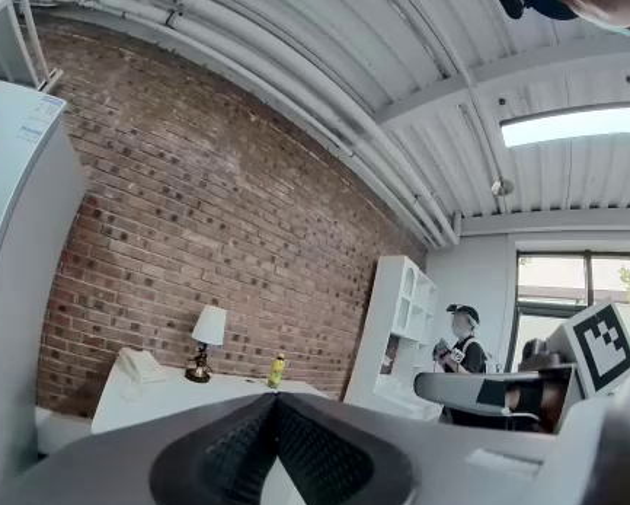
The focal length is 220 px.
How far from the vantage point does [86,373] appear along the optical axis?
0.578 meters

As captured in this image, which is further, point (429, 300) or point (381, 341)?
point (429, 300)

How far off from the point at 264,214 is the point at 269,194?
5.89 inches

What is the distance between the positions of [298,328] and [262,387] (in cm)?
50.0

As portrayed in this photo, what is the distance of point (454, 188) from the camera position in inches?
95.13

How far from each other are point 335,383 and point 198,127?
2130 mm

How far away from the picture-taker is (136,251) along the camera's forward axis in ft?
2.731

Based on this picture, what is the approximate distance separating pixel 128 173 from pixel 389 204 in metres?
2.318

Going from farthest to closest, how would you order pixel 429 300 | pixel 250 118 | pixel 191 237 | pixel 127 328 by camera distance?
pixel 429 300 > pixel 250 118 > pixel 191 237 > pixel 127 328

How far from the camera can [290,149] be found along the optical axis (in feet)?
5.050

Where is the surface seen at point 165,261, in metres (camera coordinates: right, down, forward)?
(-0.733, 0.025, 0.924)

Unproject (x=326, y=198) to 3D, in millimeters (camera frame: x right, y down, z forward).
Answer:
(96, -426, 1745)

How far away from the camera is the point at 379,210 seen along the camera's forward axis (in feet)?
7.452

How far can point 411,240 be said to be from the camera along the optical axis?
276.7 cm

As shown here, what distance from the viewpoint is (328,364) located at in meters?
1.631

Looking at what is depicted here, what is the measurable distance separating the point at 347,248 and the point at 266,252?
30.37 inches

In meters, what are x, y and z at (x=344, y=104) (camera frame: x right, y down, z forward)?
(0.215, -0.973, 1.343)

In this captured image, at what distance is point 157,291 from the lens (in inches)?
34.76

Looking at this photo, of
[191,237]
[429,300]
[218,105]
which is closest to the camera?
[191,237]

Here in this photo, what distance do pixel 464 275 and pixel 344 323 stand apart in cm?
184.3

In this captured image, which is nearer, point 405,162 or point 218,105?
point 218,105

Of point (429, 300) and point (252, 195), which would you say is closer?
point (252, 195)

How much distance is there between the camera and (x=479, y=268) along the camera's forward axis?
8.119ft
